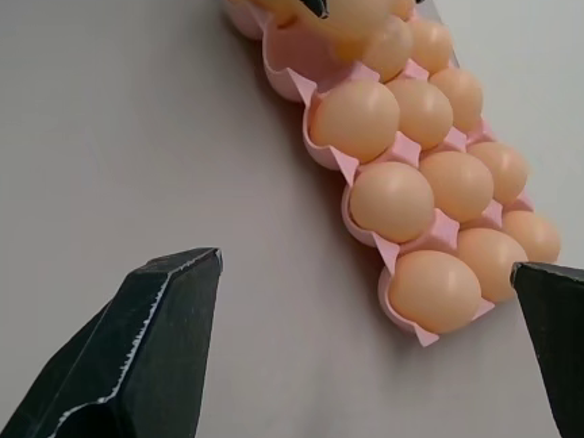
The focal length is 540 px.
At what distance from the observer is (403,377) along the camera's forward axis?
0.807ft

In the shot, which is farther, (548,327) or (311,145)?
(311,145)

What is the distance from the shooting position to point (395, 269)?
256 millimetres

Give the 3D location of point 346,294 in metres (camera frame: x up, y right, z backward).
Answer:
(-0.036, 0.027, -0.257)

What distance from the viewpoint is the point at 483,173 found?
28.2 centimetres

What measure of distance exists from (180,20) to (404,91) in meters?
0.125

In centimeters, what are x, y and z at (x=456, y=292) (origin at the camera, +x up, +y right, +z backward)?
(-3.5, 7.8, -24.5)

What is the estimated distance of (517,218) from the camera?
29.8 centimetres

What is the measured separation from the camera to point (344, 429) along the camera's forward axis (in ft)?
0.716

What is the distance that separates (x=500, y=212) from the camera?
11.80 inches

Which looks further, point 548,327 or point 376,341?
point 376,341

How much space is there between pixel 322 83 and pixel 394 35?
5.1 centimetres

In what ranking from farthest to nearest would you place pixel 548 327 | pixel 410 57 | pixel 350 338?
pixel 410 57 → pixel 350 338 → pixel 548 327

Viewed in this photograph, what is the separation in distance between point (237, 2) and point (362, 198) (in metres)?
0.122

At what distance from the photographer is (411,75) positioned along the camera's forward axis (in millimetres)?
311

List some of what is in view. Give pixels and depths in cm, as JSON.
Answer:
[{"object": "pink egg carton", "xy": [312, 52], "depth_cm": 29.6}]

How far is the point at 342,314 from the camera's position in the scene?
24.8 centimetres

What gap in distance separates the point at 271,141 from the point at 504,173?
13.6cm
